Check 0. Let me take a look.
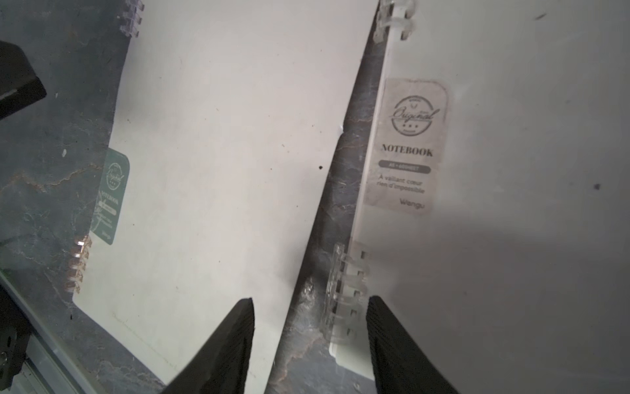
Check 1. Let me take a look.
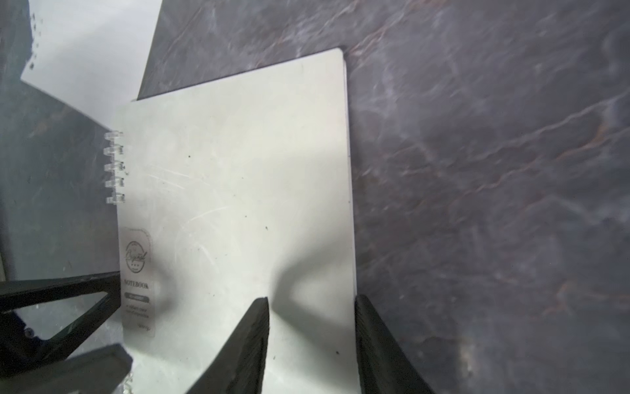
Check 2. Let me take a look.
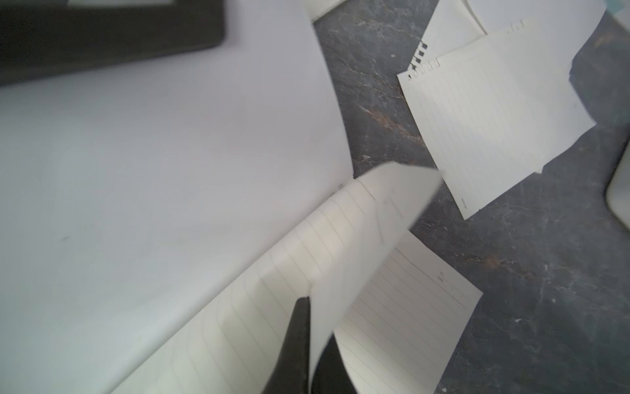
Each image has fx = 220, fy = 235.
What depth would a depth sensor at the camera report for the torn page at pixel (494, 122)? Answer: 6.8 inches
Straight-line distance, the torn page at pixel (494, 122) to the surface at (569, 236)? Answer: 3.6 inches
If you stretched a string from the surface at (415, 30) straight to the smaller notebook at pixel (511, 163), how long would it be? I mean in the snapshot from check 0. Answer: 2.9 inches
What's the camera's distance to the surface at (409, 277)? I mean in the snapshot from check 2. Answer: 6.9 inches
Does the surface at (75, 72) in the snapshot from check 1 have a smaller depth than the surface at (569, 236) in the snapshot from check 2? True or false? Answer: false
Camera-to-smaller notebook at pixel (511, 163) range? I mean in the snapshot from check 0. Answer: 3.7 inches
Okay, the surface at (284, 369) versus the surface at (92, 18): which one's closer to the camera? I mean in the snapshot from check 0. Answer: the surface at (284, 369)
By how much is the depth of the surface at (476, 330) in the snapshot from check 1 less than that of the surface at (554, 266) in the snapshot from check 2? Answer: 2.9 inches
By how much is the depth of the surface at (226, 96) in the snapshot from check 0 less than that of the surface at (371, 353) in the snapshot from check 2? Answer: 1.1 inches
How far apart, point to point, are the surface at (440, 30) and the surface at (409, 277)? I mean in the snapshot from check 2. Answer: 7.6 inches
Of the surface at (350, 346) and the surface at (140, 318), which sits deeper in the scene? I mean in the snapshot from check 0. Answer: the surface at (140, 318)
